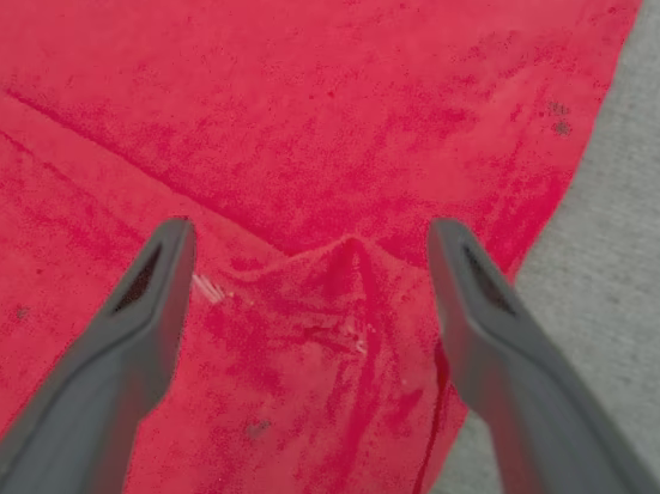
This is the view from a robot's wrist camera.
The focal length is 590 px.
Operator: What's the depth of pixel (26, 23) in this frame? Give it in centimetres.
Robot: Depth: 19.7 cm.
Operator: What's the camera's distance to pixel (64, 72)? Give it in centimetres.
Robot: Approximately 19.0 cm.
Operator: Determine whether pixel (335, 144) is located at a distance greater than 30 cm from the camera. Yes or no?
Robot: No.
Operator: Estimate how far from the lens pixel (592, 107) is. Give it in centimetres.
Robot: 18.2 cm, roughly.
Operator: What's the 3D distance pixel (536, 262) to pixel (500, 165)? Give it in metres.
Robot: About 0.031 m apart.
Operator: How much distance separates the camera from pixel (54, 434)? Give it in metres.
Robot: Estimated at 0.067 m.
